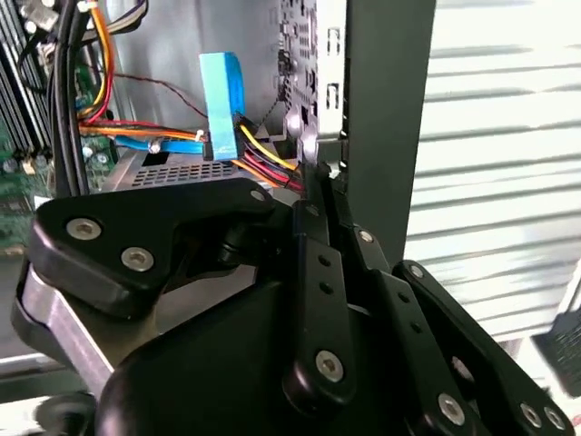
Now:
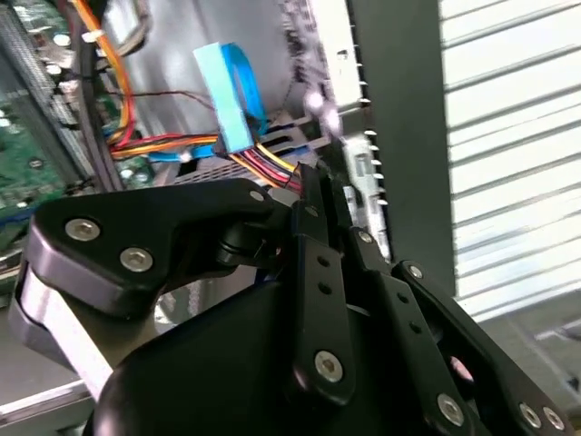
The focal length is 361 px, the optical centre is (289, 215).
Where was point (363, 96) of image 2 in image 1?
[342, 129]
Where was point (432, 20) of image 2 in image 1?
[420, 75]
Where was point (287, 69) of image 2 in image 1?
[272, 86]
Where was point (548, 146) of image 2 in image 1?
[492, 210]
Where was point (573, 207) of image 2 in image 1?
[503, 268]
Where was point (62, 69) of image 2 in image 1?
[38, 29]
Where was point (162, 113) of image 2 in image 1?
[137, 98]
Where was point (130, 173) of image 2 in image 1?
[90, 151]
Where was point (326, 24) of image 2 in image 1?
[324, 56]
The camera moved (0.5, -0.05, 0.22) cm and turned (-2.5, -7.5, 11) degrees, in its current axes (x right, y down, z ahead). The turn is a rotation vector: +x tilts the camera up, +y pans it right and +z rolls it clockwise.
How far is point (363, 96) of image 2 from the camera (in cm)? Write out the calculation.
Same point in image 1: (342, 129)
Lens distortion: small
Corrected for the turn = (342, 129) rotated by (2.5, 7.5, -11) degrees = (372, 96)
Disparity in x = 372 - 363 = 9 px, too small to triangulate
Depth by eye ≈ 15.8 cm
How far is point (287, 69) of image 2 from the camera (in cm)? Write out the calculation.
Same point in image 1: (272, 86)
Lens distortion: small
Corrected for the turn = (272, 86) rotated by (2.5, 7.5, -11) degrees = (293, 69)
Disparity in x = 293 - 287 = 6 px, too small to triangulate
Depth by eye ≈ 30.7 cm
